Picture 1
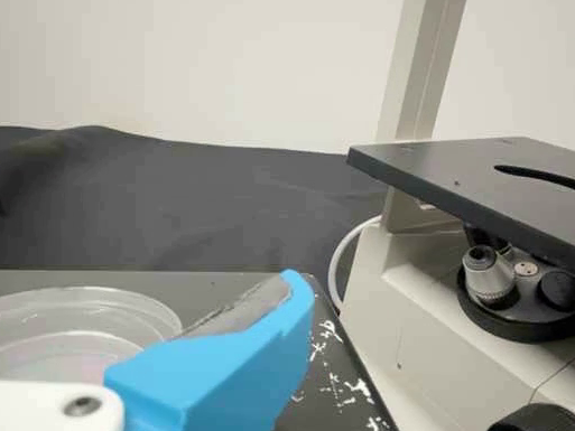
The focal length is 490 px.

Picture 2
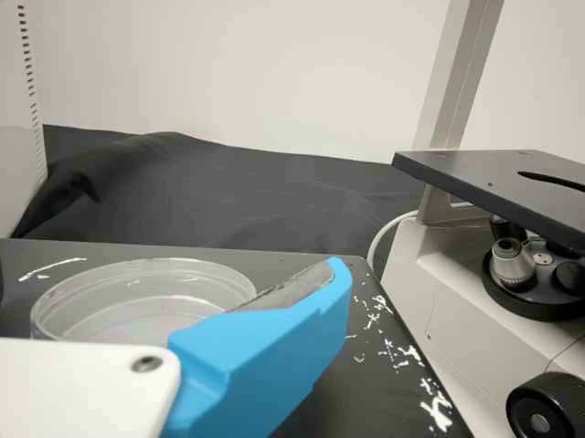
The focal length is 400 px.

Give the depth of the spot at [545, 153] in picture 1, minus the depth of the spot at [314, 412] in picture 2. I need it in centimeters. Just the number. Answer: 21
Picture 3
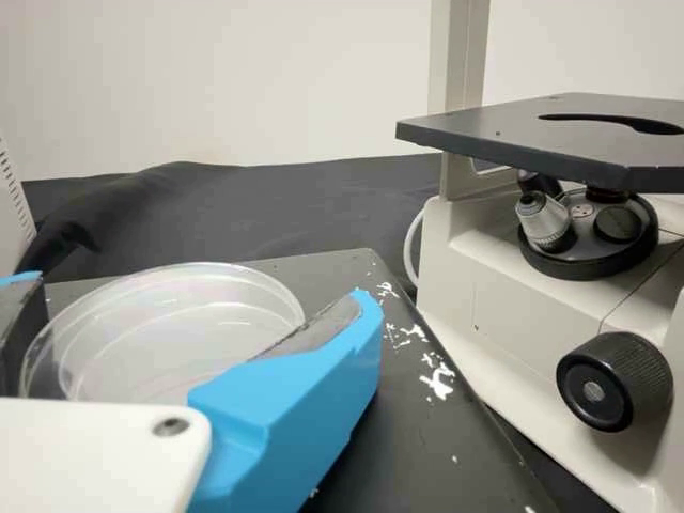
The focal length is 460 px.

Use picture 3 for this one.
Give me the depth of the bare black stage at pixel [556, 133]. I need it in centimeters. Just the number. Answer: 25
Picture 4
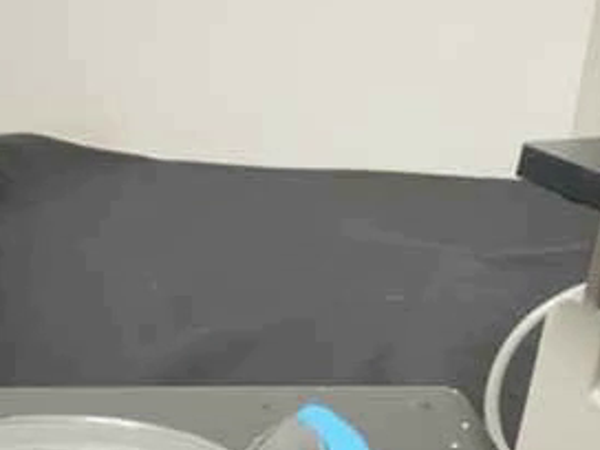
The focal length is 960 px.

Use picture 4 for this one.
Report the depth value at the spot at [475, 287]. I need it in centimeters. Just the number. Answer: 68
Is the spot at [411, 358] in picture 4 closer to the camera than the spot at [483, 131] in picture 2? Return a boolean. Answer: true
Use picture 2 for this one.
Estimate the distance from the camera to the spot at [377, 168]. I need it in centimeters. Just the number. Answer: 92
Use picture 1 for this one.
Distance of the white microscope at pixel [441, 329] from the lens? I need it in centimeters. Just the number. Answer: 31
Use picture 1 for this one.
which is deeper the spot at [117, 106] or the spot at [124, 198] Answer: spot at [117, 106]
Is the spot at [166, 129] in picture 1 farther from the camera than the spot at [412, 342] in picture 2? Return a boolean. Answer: true
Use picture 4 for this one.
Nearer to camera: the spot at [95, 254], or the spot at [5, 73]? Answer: spot at [95, 254]
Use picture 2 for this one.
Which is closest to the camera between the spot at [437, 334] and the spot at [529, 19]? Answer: spot at [437, 334]
